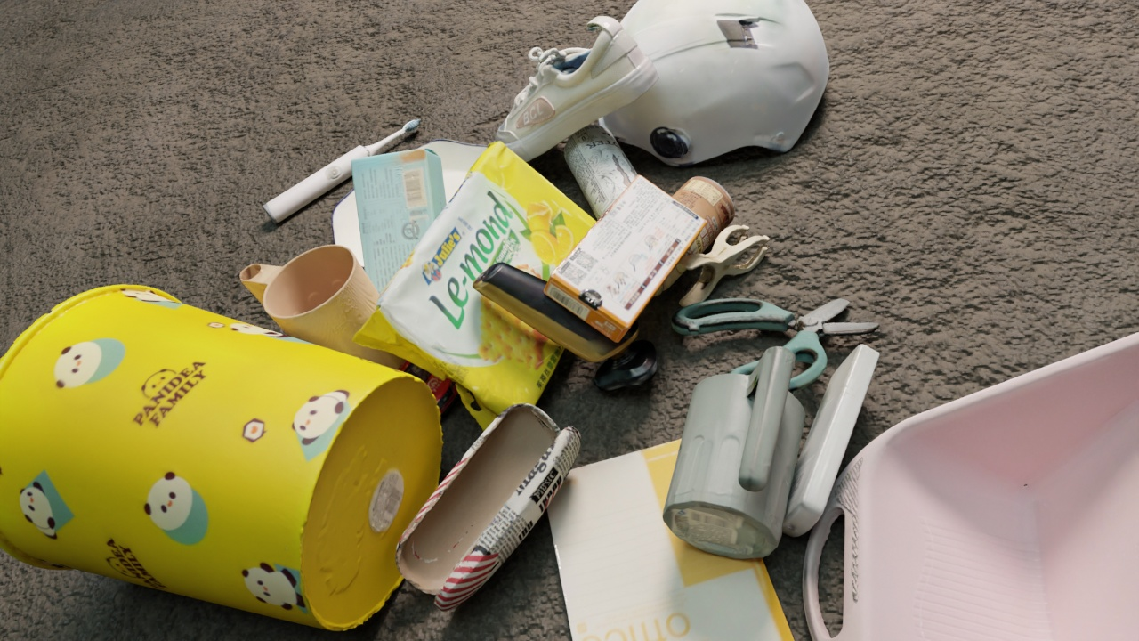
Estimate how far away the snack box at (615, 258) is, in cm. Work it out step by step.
Edge pixels: (668, 195), (578, 317)
Actual size ≈ 12.7 cm
Size in pixels = √((668 - 578)² + (317 - 195)²) = 152 px
Focal length ≈ 820 px
Distance from the camera = focal length · actual size / size in pixels = 820 · 12.7 / 152 = 68.5 cm
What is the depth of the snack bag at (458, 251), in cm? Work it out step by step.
Edge pixels: (552, 184), (428, 372)
Actual size ≈ 20.1 cm
Size in pixels = √((552 - 428)² + (372 - 184)²) = 225 px
Distance from the camera = focal length · actual size / size in pixels = 820 · 20.1 / 225 = 73.3 cm
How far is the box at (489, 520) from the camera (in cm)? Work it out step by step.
Edge pixels: (554, 421), (417, 589)
Actual size ≈ 16.0 cm
Size in pixels = √((554 - 417)² + (589 - 421)²) = 217 px
Distance from the camera = focal length · actual size / size in pixels = 820 · 16.0 / 217 = 60.5 cm
